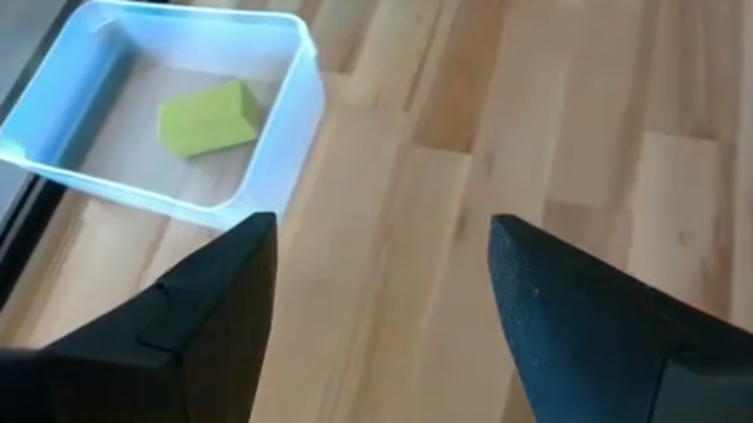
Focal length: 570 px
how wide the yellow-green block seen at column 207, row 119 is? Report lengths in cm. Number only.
3.9
